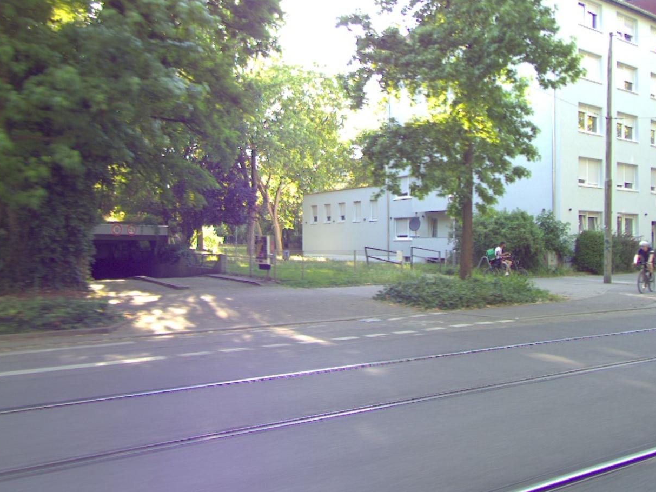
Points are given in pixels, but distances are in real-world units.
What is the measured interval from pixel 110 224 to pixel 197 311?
17.7 meters

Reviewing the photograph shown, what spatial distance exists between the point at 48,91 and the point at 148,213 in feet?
69.4

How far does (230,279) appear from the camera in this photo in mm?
19678

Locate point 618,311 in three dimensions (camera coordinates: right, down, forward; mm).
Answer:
(6365, 1387, 12709)

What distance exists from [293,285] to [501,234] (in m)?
11.9

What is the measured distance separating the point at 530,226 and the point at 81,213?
20389mm

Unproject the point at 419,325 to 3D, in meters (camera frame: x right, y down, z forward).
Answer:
(1.71, 1.44, 10.43)

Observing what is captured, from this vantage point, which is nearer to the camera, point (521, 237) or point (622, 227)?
point (521, 237)

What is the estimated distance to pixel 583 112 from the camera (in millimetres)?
31698

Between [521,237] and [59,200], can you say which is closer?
[59,200]

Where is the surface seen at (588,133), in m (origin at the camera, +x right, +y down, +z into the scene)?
(14.25, -5.98, 31.25)

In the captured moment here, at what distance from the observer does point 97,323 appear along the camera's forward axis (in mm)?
9759

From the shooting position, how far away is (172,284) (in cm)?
1711

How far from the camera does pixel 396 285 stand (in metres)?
14.9

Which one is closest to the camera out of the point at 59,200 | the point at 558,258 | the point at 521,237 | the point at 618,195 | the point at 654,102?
the point at 59,200

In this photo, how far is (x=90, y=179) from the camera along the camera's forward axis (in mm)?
14182

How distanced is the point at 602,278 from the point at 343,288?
41.1ft

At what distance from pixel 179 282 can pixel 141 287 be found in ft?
4.09

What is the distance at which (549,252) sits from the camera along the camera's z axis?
1112 inches

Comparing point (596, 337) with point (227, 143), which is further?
point (227, 143)

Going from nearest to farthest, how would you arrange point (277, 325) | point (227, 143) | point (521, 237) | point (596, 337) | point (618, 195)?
point (596, 337) → point (277, 325) → point (227, 143) → point (521, 237) → point (618, 195)

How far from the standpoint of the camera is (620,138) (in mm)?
33278

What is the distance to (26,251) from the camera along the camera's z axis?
1394 cm
